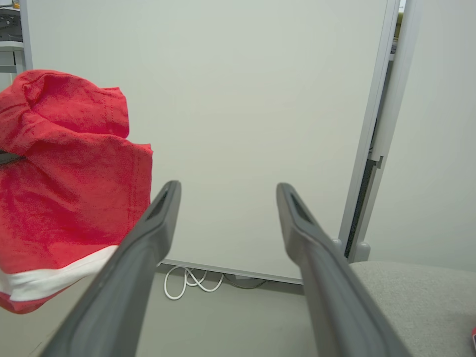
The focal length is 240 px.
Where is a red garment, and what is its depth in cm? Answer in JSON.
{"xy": [55, 206], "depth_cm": 18.7}
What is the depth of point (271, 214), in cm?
73.5
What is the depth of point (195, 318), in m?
0.721
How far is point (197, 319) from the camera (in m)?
0.718
